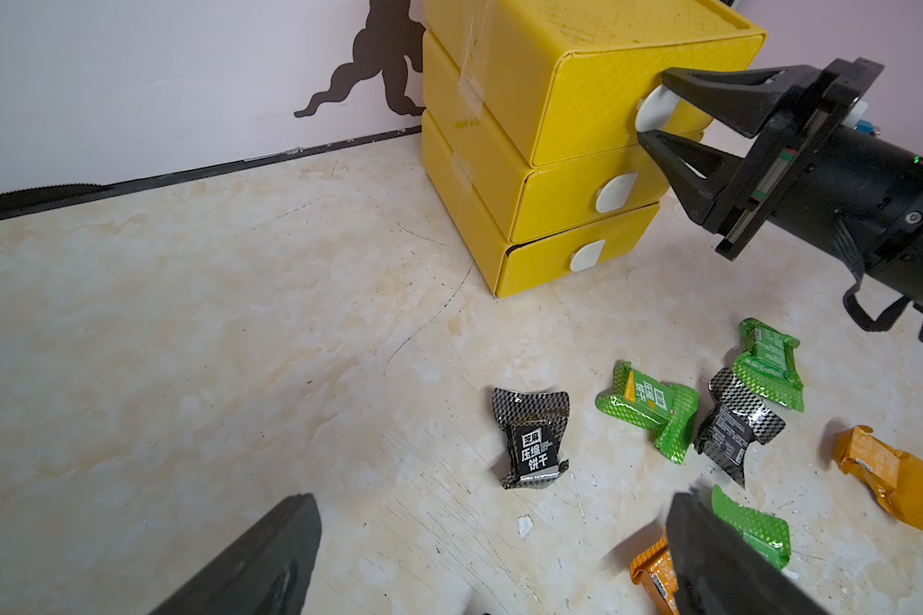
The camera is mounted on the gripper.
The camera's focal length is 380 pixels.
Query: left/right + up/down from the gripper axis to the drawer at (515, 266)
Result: 1.1 in to the right, 1.6 in down
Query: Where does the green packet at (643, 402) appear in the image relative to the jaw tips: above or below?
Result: above
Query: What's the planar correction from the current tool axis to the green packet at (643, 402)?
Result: 5.5 in to the right, 5.3 in down
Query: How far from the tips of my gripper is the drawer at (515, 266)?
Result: about 10.4 in
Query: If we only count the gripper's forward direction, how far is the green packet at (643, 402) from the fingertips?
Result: about 7.7 in
